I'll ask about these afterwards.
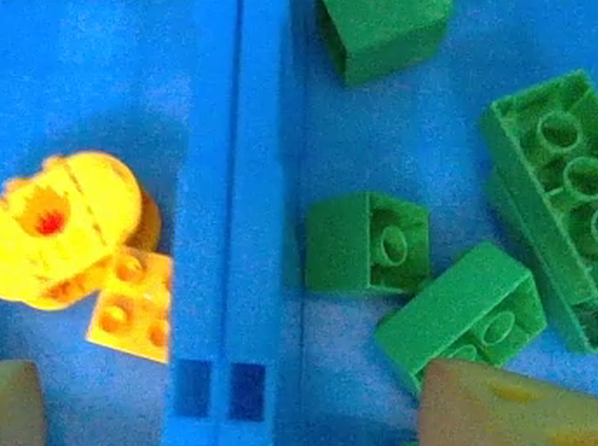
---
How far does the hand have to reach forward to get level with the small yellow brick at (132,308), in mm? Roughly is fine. About 98 mm.
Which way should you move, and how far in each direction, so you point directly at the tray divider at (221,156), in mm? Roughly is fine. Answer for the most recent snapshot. Left by 1 mm, then up by 4 mm.
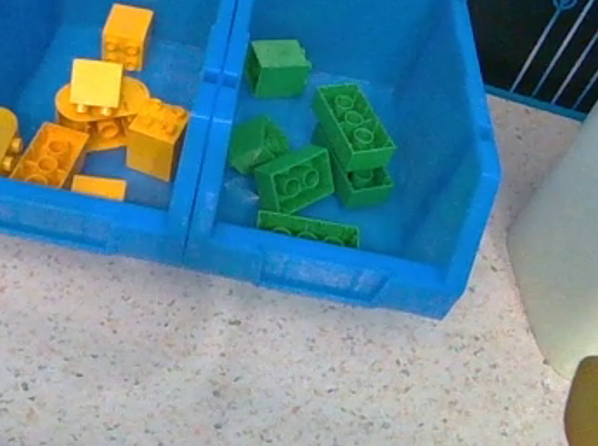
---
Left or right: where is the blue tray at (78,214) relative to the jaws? Left.
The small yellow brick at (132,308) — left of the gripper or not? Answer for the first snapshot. Yep.
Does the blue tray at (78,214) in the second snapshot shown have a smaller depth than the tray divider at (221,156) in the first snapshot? Nope.
